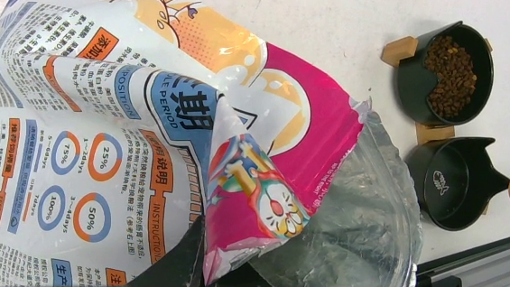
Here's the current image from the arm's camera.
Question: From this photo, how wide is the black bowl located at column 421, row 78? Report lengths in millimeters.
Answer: 136 millimeters

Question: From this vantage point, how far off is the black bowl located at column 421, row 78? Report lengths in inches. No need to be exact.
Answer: 17 inches

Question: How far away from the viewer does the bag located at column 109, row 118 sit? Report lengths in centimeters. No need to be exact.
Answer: 17 centimeters

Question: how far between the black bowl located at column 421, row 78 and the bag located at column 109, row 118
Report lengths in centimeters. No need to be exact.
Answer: 41 centimeters

